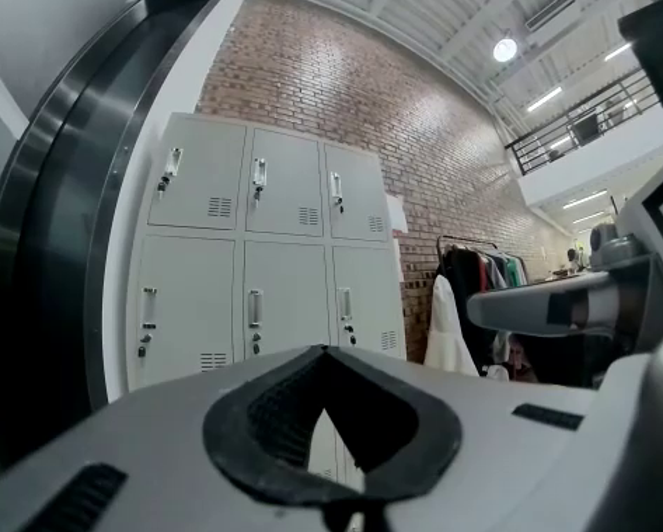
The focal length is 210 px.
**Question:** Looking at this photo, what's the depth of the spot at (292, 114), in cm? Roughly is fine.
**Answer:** 125 cm

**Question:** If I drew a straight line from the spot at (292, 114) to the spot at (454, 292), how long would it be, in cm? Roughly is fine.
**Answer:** 157 cm

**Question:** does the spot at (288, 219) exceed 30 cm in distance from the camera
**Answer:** Yes

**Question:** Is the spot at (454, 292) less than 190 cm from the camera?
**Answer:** Yes

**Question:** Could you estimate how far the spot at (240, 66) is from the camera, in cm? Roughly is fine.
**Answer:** 112 cm

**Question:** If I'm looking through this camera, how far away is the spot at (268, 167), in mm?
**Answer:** 655 mm

